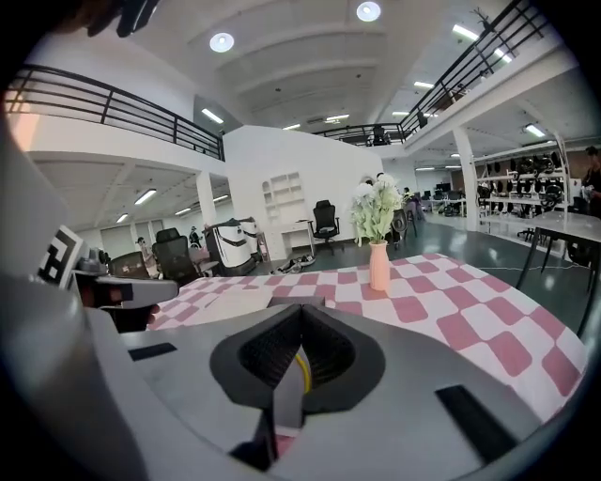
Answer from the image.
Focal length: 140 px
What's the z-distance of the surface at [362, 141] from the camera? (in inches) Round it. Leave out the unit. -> 173
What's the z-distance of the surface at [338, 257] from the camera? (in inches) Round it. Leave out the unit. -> 102
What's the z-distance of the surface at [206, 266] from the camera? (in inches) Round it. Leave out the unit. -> 79
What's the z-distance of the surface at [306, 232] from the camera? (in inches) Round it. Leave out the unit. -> 142
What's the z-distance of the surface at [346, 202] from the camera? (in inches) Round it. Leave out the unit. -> 128
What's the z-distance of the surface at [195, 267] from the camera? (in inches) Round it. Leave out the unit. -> 75
